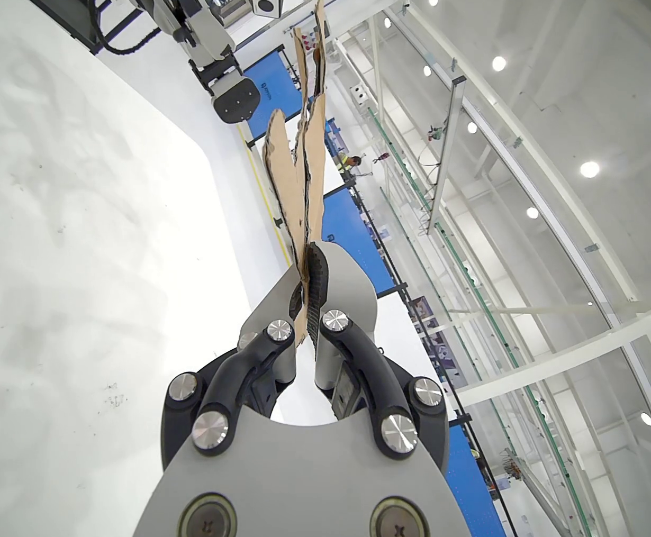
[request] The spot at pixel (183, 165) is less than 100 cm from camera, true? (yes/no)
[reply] Yes
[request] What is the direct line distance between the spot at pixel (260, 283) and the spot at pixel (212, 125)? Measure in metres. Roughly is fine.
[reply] They're about 1.63 m apart.
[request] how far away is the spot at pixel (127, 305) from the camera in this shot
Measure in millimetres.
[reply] Around 304 mm.
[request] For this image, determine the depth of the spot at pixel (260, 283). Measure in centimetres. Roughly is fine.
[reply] I'd estimate 198 cm.
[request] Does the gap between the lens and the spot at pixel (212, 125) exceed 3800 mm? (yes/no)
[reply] No
